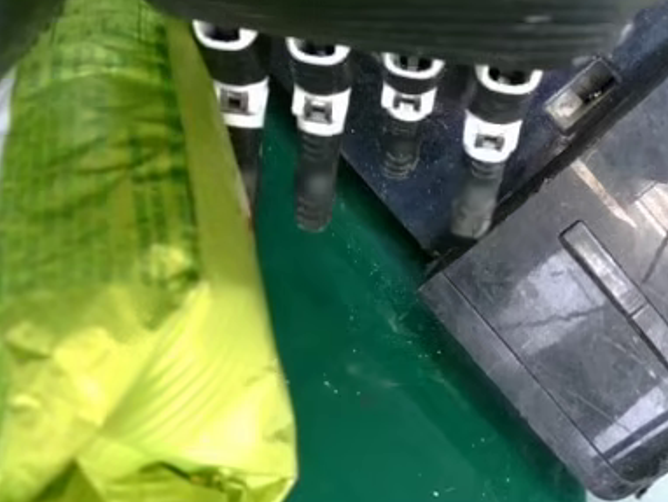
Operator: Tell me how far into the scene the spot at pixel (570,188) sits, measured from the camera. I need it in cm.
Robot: 18.7 centimetres
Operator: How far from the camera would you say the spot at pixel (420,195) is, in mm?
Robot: 241 millimetres
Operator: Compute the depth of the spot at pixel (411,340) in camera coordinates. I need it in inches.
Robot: 8.6 inches
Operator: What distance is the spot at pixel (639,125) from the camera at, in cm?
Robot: 17.3 centimetres
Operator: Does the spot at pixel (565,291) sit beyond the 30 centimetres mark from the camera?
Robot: no
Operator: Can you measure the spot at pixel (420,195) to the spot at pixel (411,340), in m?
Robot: 0.056 metres
